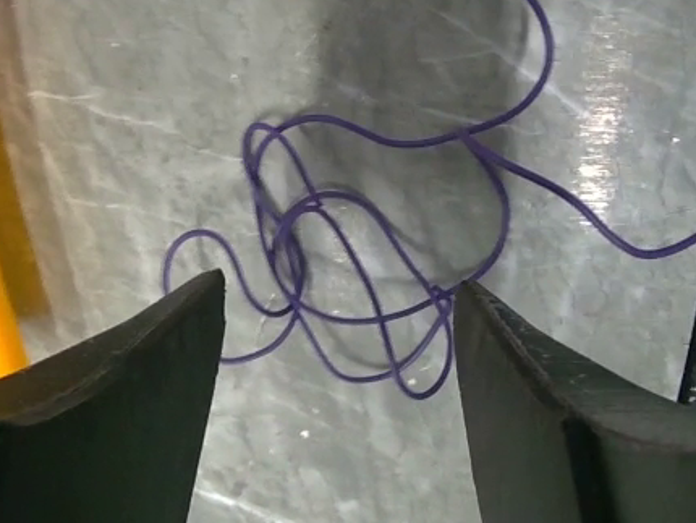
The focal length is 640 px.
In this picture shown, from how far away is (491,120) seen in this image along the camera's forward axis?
0.165m

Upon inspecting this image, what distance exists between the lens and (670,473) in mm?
46

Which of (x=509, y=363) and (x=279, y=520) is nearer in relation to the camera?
(x=509, y=363)

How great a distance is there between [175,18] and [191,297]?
0.276ft

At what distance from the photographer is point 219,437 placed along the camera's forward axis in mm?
231

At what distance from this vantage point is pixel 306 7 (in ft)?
0.524

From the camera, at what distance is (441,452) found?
8.53 inches

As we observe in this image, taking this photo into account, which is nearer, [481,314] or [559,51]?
[481,314]

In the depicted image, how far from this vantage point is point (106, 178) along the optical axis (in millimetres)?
192

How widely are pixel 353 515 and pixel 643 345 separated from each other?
0.392 ft

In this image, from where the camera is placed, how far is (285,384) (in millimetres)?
215

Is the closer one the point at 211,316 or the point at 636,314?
the point at 211,316

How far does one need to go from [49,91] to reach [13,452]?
0.486 ft

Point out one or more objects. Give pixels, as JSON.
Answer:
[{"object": "purple cable", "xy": [549, 59]}]

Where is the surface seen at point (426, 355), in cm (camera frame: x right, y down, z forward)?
(2.5, 2.9, 20.0)

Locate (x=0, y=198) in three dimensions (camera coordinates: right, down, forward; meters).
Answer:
(-0.110, -0.020, 0.202)

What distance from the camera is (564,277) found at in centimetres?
18.1

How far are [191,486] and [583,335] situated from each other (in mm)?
119
